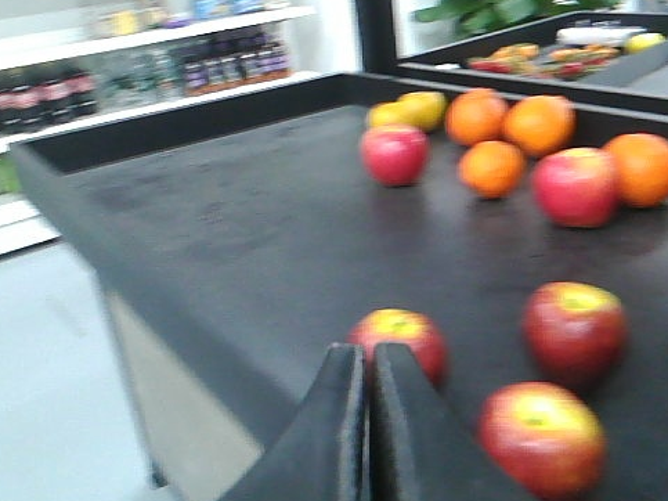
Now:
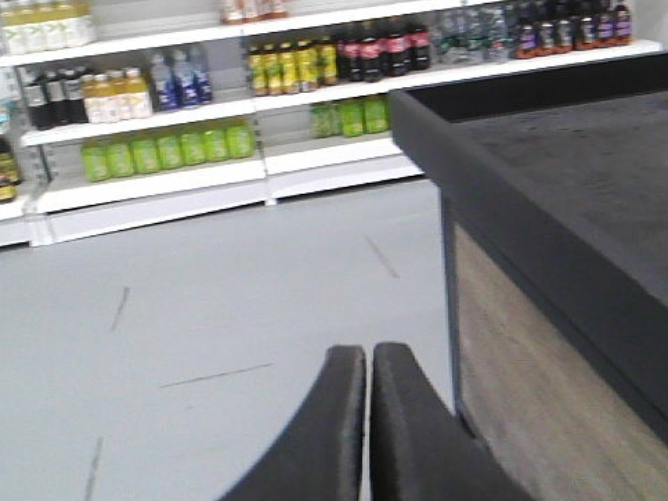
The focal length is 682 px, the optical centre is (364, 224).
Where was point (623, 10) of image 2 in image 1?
[279, 45]
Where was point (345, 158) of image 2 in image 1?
[14, 218]
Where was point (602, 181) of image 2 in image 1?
[214, 211]
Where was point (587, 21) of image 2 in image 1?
[247, 57]
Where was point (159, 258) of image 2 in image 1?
out of view
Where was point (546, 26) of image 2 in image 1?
[211, 64]
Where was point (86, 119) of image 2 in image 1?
out of view
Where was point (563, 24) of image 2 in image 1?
[226, 61]
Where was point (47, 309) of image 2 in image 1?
out of view
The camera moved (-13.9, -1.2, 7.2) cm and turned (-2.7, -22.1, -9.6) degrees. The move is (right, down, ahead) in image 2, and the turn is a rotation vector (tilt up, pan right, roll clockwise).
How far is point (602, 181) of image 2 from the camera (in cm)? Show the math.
Match in image 1: (214, 211)
Lens distortion: small
Corrected for the turn = (214, 211) rotated by (2.7, 22.1, 9.6) degrees = (486, 176)
Shift in x = 486 - 602 = -116 px
Pixels from centre = 486 - 364 = 122 px
Depth = (focal length * move right - pixels from centre * move ahead) / shift = (682 * (-13.9) - 122 * 7.2) / (-116) = (-9479.8 - 878.4) / (-116) = -10358.2 / (-116) = 89.3 cm
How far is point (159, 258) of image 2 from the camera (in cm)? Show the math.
Match in image 1: out of view, so can't triangulate
Depth by eye ~ 246.3 cm
